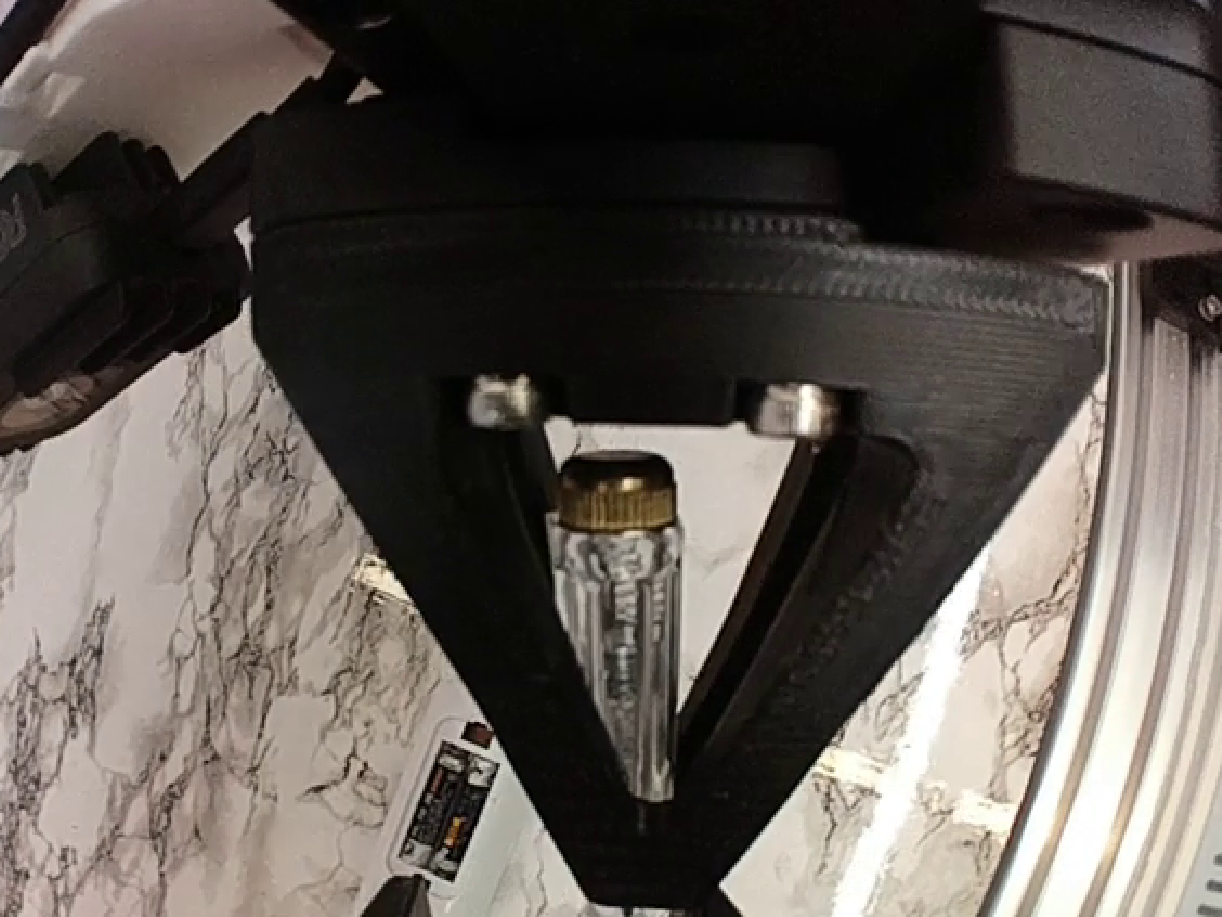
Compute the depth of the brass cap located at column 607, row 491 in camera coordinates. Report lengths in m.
~0.072 m.
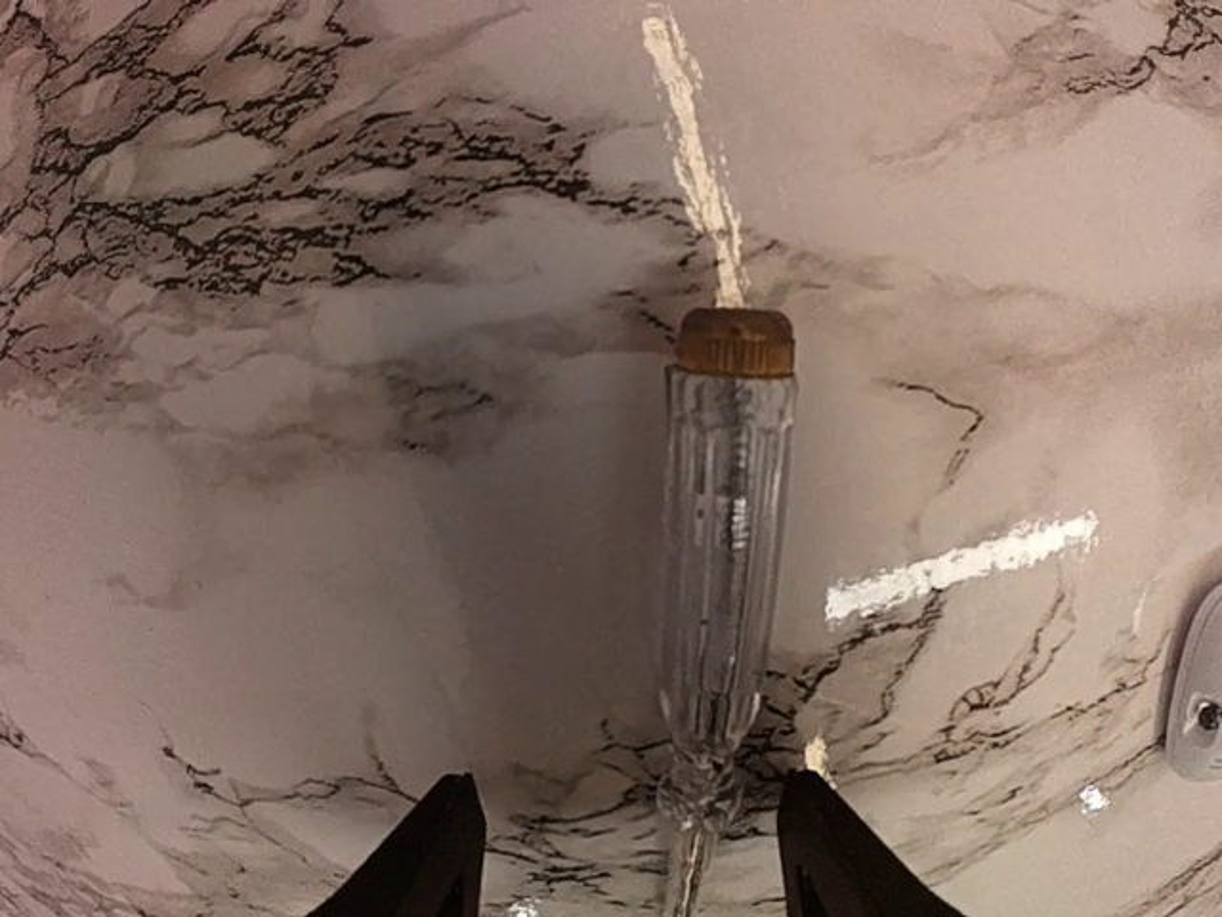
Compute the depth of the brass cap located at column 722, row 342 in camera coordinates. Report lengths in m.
~0.066 m.
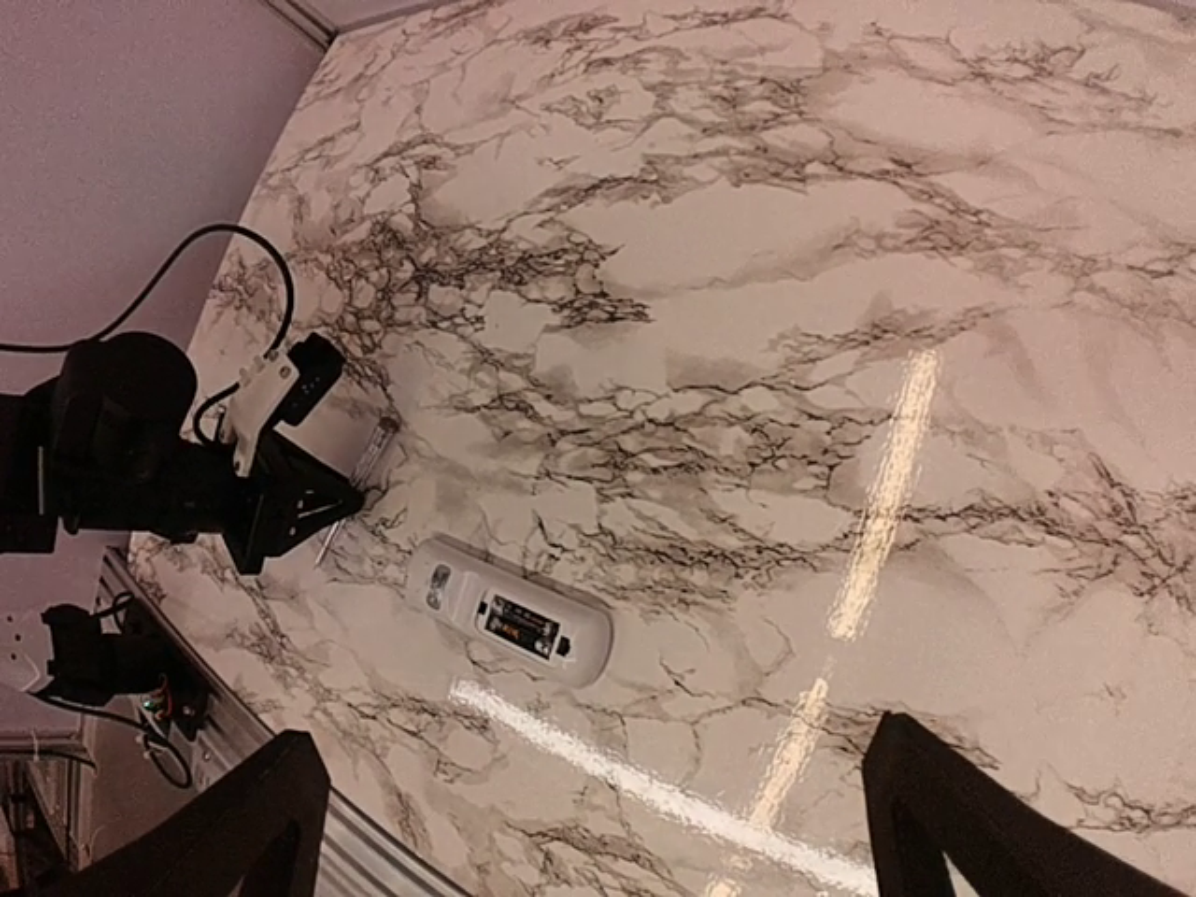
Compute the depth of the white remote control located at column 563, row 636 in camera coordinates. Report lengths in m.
~0.334 m.
